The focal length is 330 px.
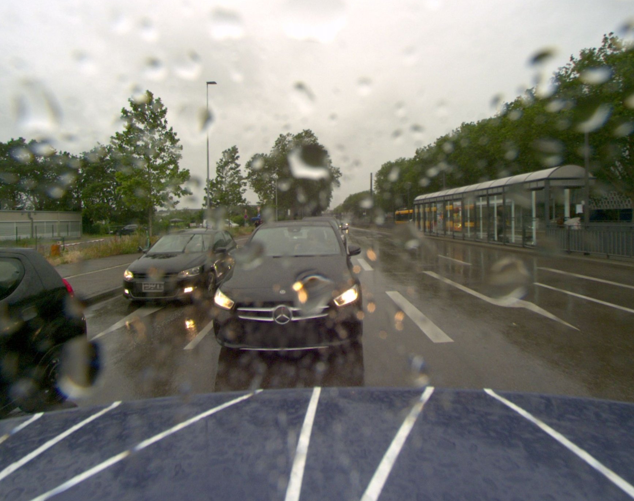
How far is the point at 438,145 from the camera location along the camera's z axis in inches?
2505

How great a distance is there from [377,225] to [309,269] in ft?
138

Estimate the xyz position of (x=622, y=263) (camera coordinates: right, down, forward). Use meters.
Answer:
(8.51, 0.34, 9.32)

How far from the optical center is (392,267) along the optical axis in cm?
1116

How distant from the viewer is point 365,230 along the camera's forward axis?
2229 inches

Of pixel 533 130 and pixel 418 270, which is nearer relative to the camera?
pixel 418 270

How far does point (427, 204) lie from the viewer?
25.0m

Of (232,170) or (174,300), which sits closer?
(174,300)

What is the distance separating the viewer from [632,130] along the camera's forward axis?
2835 cm

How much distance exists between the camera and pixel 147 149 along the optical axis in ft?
57.2

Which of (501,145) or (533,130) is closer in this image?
(533,130)

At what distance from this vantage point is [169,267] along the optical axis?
620 cm

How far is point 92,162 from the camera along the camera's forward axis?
5362 cm

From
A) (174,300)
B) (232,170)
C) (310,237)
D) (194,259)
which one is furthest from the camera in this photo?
(232,170)

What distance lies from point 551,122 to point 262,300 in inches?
1546

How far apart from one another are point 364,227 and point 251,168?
1026 inches

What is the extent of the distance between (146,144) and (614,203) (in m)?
81.3

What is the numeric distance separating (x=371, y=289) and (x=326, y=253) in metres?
2.33

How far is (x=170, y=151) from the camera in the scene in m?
18.9

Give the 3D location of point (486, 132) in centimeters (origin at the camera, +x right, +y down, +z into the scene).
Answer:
(2576, -1789, 4918)

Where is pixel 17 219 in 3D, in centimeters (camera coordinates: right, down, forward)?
(-3906, -412, 4334)

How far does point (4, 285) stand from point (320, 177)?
61.0 metres

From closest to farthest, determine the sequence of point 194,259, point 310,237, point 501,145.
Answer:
1. point 310,237
2. point 194,259
3. point 501,145
